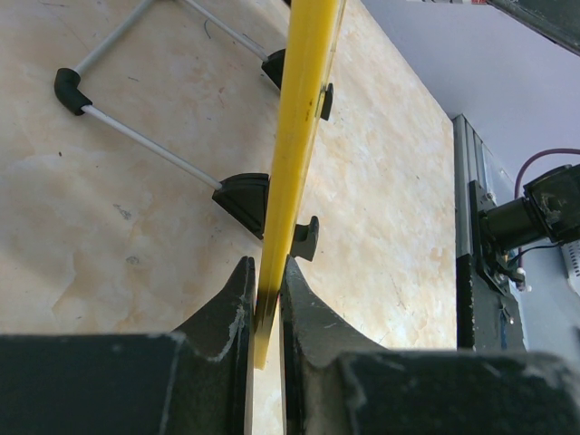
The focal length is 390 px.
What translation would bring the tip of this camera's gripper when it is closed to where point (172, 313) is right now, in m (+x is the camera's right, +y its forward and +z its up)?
(-0.049, 0.040, -0.028)

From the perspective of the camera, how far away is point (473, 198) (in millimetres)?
585

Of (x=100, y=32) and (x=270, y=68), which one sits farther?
(x=270, y=68)

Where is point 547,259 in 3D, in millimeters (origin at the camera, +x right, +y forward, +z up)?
(496, 778, -81)

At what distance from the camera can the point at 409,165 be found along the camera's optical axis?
0.493 metres

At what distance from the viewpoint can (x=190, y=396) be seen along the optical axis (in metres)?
0.042

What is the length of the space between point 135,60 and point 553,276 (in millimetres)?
808

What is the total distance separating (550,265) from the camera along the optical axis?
0.775m

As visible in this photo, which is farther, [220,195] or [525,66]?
[525,66]

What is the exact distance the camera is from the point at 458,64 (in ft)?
2.412

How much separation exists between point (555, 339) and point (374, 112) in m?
0.444

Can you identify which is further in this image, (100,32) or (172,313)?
(100,32)

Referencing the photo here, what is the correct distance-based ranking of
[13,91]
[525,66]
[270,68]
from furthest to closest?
1. [525,66]
2. [270,68]
3. [13,91]

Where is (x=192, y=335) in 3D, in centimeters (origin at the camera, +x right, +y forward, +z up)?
(-2.0, 7.9, -2.4)

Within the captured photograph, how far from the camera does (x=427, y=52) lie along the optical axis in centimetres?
73.3

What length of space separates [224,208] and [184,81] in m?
0.098

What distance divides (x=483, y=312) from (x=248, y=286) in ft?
1.341

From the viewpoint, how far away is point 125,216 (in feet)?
0.630

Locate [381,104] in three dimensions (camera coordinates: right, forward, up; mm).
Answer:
(116, 511, 145)

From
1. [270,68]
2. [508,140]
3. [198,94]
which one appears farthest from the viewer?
[508,140]

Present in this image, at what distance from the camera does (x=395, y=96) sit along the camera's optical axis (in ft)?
1.867

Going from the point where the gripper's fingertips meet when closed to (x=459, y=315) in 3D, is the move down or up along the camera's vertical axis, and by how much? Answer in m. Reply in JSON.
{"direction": "down", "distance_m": 0.086}

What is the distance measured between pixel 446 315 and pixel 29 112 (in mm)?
381

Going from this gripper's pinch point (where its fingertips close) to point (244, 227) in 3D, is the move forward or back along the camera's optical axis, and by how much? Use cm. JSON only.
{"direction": "forward", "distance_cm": 9.9}

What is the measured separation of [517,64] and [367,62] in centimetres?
34.7

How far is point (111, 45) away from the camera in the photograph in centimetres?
23.0

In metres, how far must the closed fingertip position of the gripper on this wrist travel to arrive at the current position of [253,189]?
0.081
